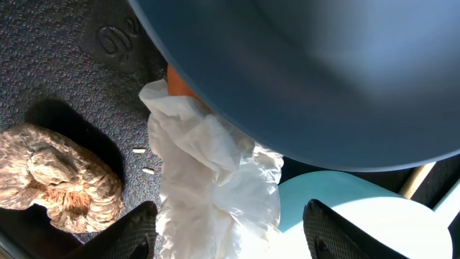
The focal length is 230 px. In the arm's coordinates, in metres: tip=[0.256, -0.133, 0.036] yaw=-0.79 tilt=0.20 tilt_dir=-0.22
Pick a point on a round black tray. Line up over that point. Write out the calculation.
Round black tray: at (43, 65)
Where the gripper would land: (229, 212)
Offset right in the image: about -0.079 m
Offset up in the image: about 0.055 m
Image right, in the arm's axes = (cos(yaw), sin(yaw)) = (cos(-0.79), sin(-0.79)) = (0.704, -0.710)
Image up, in the arm's axes = (-sin(yaw), cos(yaw)) = (0.710, 0.704)
Move = offset right * image right + offset up * image up = -0.079 * (0.704, -0.710) + 0.055 * (0.710, 0.704) = (-0.017, 0.095) m
Target = tip + move = (0.256, -0.133) + (-0.017, 0.095) = (0.239, -0.038) m
Distance to move = sqrt((-0.017)^2 + 0.095^2) = 0.097 m
Lined up already (within 0.02 m)? 0.097 >= 0.02, so no
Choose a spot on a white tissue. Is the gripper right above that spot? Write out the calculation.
White tissue: at (208, 179)
Where the gripper would land: (229, 212)
Offset right in the image: about -0.009 m
Offset up in the image: about 0.021 m
Image right, in the arm's axes = (cos(yaw), sin(yaw)) = (cos(-0.79), sin(-0.79)) = (0.704, -0.710)
Image up, in the arm's axes = (-sin(yaw), cos(yaw)) = (0.710, 0.704)
Move = offset right * image right + offset up * image up = -0.009 * (0.704, -0.710) + 0.021 * (0.710, 0.704) = (0.009, 0.021) m
Target = tip + move = (0.256, -0.133) + (0.009, 0.021) = (0.265, -0.112) m
Distance to move = sqrt(0.009^2 + 0.021^2) = 0.023 m
Lined up (within 0.02 m)? 0.023 >= 0.02, so no
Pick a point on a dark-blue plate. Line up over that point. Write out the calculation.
Dark-blue plate: at (324, 72)
Where the gripper would land: (229, 212)
Offset right in the image: about 0.057 m
Offset up in the image: about 0.052 m
Image right, in the arm's axes = (cos(yaw), sin(yaw)) = (cos(-0.79), sin(-0.79)) = (0.704, -0.710)
Image up, in the arm's axes = (-sin(yaw), cos(yaw)) = (0.710, 0.704)
Move = offset right * image right + offset up * image up = 0.057 * (0.704, -0.710) + 0.052 * (0.710, 0.704) = (0.077, -0.004) m
Target = tip + move = (0.256, -0.133) + (0.077, -0.004) = (0.333, -0.137) m
Distance to move = sqrt(0.077^2 + (-0.004)^2) = 0.077 m
Lined up already (within 0.02 m)? 0.077 >= 0.02, so no
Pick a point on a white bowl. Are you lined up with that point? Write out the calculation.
White bowl: at (359, 215)
Where the gripper would land: (229, 212)
Offset right in the image: about 0.061 m
Offset up in the image: about -0.008 m
Image right, in the arm's axes = (cos(yaw), sin(yaw)) = (cos(-0.79), sin(-0.79)) = (0.704, -0.710)
Image up, in the arm's axes = (-sin(yaw), cos(yaw)) = (0.710, 0.704)
Move = offset right * image right + offset up * image up = 0.061 * (0.704, -0.710) + (-0.008) * (0.710, 0.704) = (0.037, -0.049) m
Target = tip + move = (0.256, -0.133) + (0.037, -0.049) = (0.293, -0.182) m
Distance to move = sqrt(0.037^2 + (-0.049)^2) = 0.061 m
Lined up (within 0.02 m)? 0.061 >= 0.02, so no
